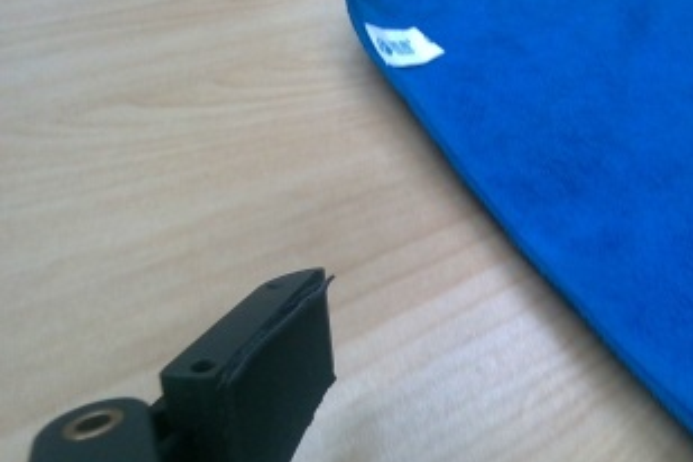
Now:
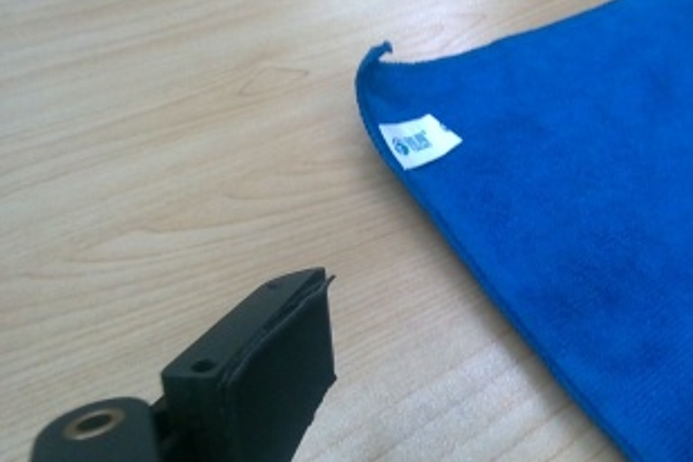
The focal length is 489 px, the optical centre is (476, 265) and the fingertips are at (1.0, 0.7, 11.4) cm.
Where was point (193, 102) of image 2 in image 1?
[188, 2]
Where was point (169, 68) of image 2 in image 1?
out of view
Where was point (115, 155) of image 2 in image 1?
[108, 40]
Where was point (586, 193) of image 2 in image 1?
[559, 103]
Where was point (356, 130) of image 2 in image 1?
[343, 37]
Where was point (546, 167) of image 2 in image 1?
[523, 79]
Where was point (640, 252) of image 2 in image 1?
[607, 154]
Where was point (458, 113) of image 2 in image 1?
[443, 28]
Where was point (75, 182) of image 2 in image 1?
[67, 59]
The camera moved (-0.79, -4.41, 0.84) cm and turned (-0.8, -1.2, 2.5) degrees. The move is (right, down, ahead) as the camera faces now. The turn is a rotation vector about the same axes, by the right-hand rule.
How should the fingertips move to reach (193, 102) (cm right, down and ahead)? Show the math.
Match in image 1: (188, 2)
Lens distortion: small
With the camera's turn undone = (188, 2) rotated by (0.8, 1.2, -2.5) degrees = (188, 9)
Parallax in y = 9 - 102 = -93 px
Pixels from centre = 9 - 265 = -256 px
Depth = (focal length × move down - pixels from centre × move ahead) / parallax = (489 × (-4.41) - (-256) × 0.84) / (-93) = (-2156.49 - (-215.04)) / (-93) = -1941.45 / (-93) = 20.9 cm
Right of the camera = (x - centre x) × depth / focal length = (193 - 476) × 20.9 / 489 = -12.1 cm
Down from the camera = (y - centre y) × depth / focal length = (102 - 265) × 20.9 / 489 = -7.0 cm
From the fingertips = (right, down, depth) - fingertips = (-12.1, -7.0, 20.9) - (1.0, 0.7, 11.4) = (-13.1, -7.7, 9.5) cm
Between the fingers? no
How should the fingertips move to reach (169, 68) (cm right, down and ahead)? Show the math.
Match in image 1: out of view, so can't triangulate
Estimated depth ≈ 21.4 cm
Right of the camera ≈ -13.6 cm
Down from the camera ≈ -8.7 cm
From the fingertips = (right, down, depth) - fingertips = (-13.6, -8.7, 21.4) - (1.0, 0.7, 11.4) = (-14.6, -9.4, 10.0) cm
Between the fingers? no
